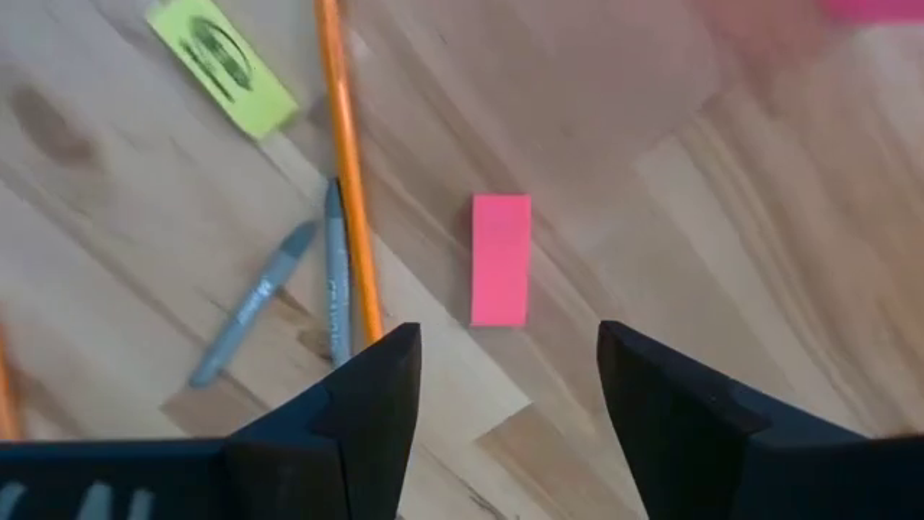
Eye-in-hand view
The side-to-side move that centers the gripper on the yellow eraser located at (191, 23) is 104 millimeters left.
The left-right offset of the orange pencil located at (367, 273) with respect to the end effector is 49 millimeters left.
To line the gripper up with the yellow eraser located at (191, 23) in its own frame, it must move 76 millimeters up.
In the gripper's forward direction, the gap from the tips to the pink eraser located at (501, 218) measures 72 millimeters.
In the pointing direction, the distance still to close between the jaws and the orange pencil located at (367, 273) is 70 millimeters.
